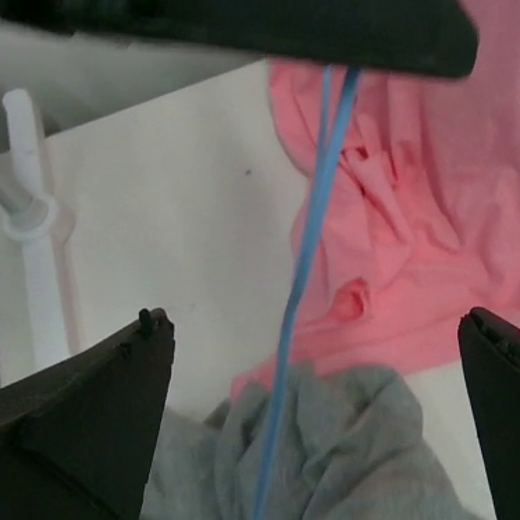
For the grey fabric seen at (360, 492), what's the left/right correction for the gripper?
[A] 23 millimetres right
[B] 23 millimetres left
Answer: A
Need depth of the grey fabric from the camera.
[A] 161 millimetres
[B] 291 millimetres
[C] 89 millimetres
[D] 528 millimetres
Answer: B
